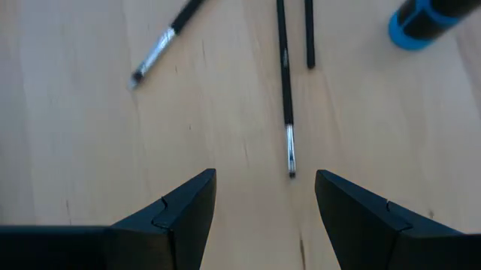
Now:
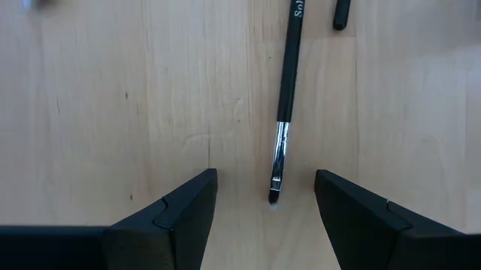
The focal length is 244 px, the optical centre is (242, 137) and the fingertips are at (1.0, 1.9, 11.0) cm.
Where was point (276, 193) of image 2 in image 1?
[293, 173]
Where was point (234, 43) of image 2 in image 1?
[251, 85]
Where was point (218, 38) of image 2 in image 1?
[242, 84]
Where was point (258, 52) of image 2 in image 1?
[267, 88]
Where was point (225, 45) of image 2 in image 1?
[247, 87]
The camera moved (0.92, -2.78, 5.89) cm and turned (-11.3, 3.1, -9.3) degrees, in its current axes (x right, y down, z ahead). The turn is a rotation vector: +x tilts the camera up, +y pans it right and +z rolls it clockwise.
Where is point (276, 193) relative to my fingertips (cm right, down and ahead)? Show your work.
Same point in image 1: (293, 173)
Lens distortion: small
Without the rotation = (293, 173) rotated by (11.3, -3.1, 9.3) degrees = (276, 131)
Parallax in y = 131 - 193 = -62 px
Pixels from centre = 131 - 137 = -6 px
Depth = (focal length × move down - pixels from centre × move ahead) / parallax = (244 × (-2.78) - (-6) × 5.89) / (-62) = (-678.32 - (-35.34)) / (-62) = -642.98 / (-62) = 10.4 cm
Right of the camera = (x - centre x) × depth / focal length = (276 - 242) × 10.4 / 244 = 1.4 cm
Down from the camera = (y - centre y) × depth / focal length = (193 - 137) × 10.4 / 244 = 2.4 cm
From the fingertips = (right, down, depth) - fingertips = (1.4, 2.4, 10.4) - (1.0, 1.9, 11.0) = (0.4, 0.5, -0.6) cm
Would closing now pinch that exact spot? yes
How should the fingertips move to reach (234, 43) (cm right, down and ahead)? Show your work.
Same point in image 1: (251, 85)
Lens distortion: small
Without the rotation = (251, 85) rotated by (11.3, -3.1, 9.3) degrees = (251, 33)
Parallax in x = 251 - 234 = 17 px
Pixels from centre = 251 - 242 = 9 px
Depth = (focal length × move right - pixels from centre × move ahead) / parallax = (244 × 0.92 - 9 × 5.89) / 17 = (224.48 - 53.01) / 17 = 171.47 / 17 = 10.1 cm
Right of the camera = (x - centre x) × depth / focal length = (234 - 242) × 10.1 / 244 = -0.3 cm
Down from the camera = (y - centre y) × depth / focal length = (43 - 137) × 10.1 / 244 = -3.9 cm
From the fingertips = (right, down, depth) - fingertips = (-0.3, -3.9, 10.1) - (1.0, 1.9, 11.0) = (-1.3, -5.8, -0.9) cm
Would closing now pinch that exact spot? no
